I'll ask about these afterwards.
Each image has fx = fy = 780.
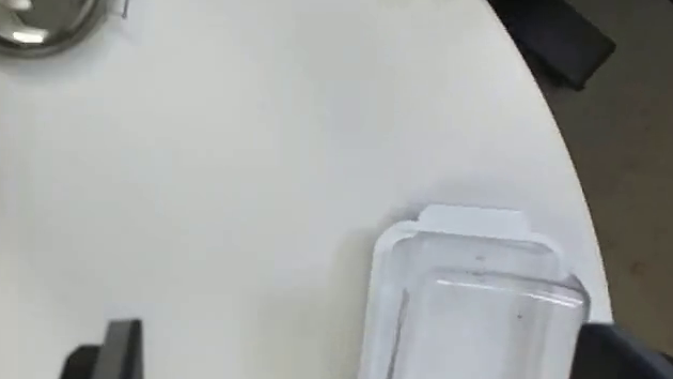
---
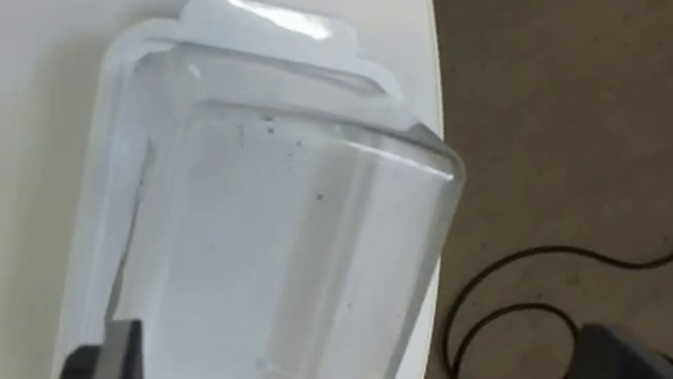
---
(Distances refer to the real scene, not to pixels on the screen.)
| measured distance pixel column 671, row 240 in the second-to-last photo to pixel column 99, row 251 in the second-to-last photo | 96.1 cm. |
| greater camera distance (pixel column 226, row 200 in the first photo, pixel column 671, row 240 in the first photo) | Pixel column 671, row 240 in the first photo. |
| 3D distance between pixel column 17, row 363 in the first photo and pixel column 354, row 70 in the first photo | 28.5 cm. |
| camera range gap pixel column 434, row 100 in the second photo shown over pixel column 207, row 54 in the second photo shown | 4.0 cm. |
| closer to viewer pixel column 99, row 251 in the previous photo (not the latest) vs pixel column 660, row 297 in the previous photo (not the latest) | Pixel column 99, row 251 in the previous photo (not the latest). |
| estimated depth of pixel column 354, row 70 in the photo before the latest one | 46.0 cm. |
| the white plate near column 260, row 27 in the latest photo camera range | 26.0 cm. |
